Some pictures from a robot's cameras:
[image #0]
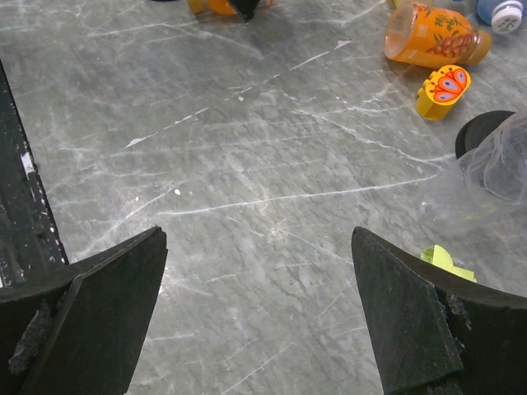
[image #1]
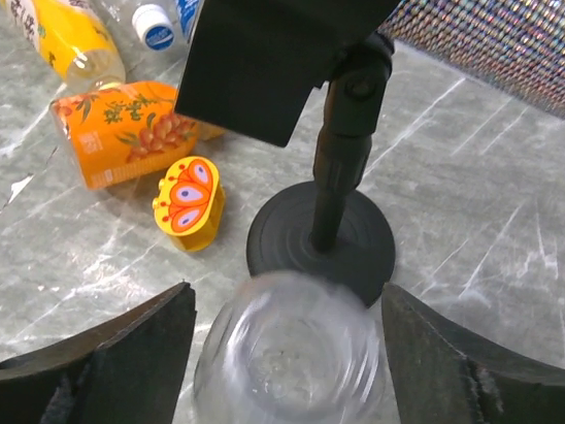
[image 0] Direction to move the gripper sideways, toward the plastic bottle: right.
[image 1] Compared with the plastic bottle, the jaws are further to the right in the image.
